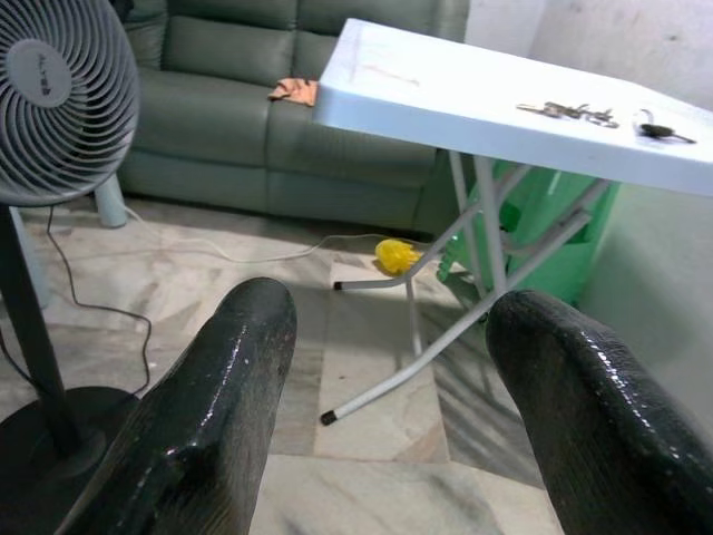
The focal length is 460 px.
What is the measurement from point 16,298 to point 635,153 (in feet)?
2.623

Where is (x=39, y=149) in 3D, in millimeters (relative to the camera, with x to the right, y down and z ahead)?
(-319, -116, 449)

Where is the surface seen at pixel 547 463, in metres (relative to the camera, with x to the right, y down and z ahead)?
(0.032, 0.033, 0.076)

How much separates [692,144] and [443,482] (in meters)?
0.720

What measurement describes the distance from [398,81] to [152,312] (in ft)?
2.935

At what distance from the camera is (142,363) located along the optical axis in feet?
3.305

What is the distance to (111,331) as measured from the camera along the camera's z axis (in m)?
1.069

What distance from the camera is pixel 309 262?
1437 mm

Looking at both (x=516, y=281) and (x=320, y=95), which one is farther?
(x=516, y=281)

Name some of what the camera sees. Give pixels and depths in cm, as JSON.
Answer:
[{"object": "keys", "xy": [585, 112], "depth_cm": 59.5}]

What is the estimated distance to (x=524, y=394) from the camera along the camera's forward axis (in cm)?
8.7

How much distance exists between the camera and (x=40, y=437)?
0.809 metres

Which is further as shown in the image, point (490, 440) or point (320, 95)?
point (490, 440)

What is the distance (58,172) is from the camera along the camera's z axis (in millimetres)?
470

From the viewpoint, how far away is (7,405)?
88.0cm

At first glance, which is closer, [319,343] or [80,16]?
[80,16]

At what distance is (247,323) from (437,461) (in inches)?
37.84

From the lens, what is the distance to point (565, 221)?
2.696ft
